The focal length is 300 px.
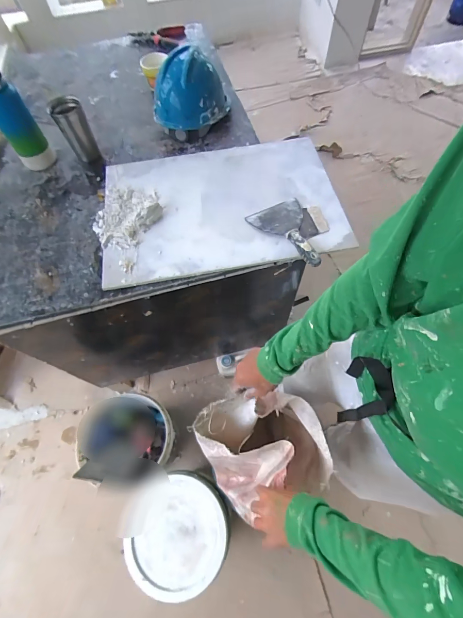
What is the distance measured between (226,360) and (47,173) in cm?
83.7

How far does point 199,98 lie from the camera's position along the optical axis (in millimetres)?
804

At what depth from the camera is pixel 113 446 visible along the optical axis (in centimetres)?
105.5

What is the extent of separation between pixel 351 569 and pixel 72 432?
4.137 ft

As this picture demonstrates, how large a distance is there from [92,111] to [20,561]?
1.623 meters

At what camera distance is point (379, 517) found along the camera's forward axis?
1128 millimetres

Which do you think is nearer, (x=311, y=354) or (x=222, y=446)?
(x=311, y=354)

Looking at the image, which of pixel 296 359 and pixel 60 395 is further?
pixel 60 395

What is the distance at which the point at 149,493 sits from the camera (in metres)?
0.883

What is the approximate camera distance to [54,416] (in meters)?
1.312

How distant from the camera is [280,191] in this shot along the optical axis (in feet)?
2.571

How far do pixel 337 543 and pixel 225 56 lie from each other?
2.927 m

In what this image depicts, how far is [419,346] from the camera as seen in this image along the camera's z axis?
13.33 inches

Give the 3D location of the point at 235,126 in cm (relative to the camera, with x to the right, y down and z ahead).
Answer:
(1.4, -56.4, 91.7)

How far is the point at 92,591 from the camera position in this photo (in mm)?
1046

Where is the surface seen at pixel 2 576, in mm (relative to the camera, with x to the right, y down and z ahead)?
(-833, 976, 1082)

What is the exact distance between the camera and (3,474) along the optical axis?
121.6cm

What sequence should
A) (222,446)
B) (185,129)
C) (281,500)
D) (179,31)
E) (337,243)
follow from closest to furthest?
1. (281,500)
2. (222,446)
3. (337,243)
4. (185,129)
5. (179,31)

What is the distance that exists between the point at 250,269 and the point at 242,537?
39.78 inches

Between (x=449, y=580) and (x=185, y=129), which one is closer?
(x=449, y=580)

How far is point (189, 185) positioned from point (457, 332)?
0.697m

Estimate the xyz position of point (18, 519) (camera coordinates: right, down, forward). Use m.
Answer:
(-0.826, 0.816, 1.153)

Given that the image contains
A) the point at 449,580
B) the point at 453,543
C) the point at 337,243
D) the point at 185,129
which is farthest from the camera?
the point at 453,543
